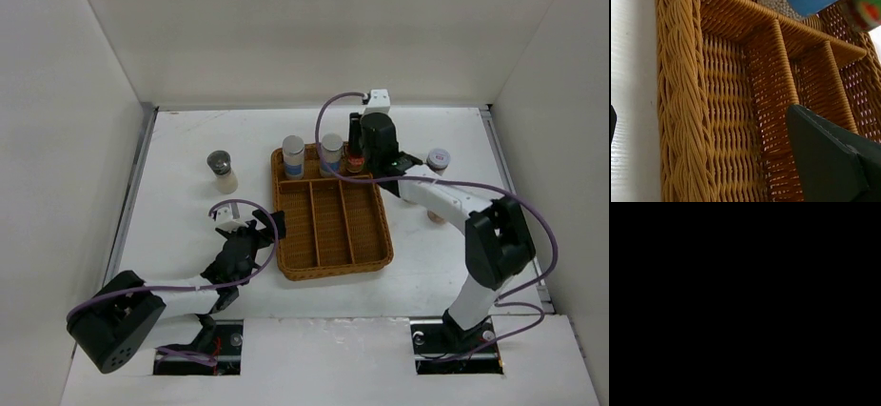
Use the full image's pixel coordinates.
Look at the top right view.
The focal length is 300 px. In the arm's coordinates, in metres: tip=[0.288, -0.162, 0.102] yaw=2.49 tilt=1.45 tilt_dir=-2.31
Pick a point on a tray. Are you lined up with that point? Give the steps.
Tray: pixel (730, 121)
Where the gripper would land if lowered vertically: (628, 154)
Error right in the picture ≈ 0.086 m
Error up in the picture ≈ 0.043 m
Picture right, in the arm's axes = (cos(yaw), sin(yaw)) = (cos(2.49), sin(2.49)) = (-0.795, 0.606)
Picture up, in the arm's axes = (-sin(yaw), cos(yaw)) = (-0.606, -0.795)
Move = error right × picture right + error up × picture up = 0.086 × (-0.795, 0.606) + 0.043 × (-0.606, -0.795) = (-0.094, 0.018) m
Goal = tip + move = (0.288, -0.162) + (-0.094, 0.018) = (0.194, -0.144) m
Length of the move = √((-0.094)² + 0.018²) = 0.096 m
Lined up (within 0.02 m)? 0.096 ≥ 0.02, so no
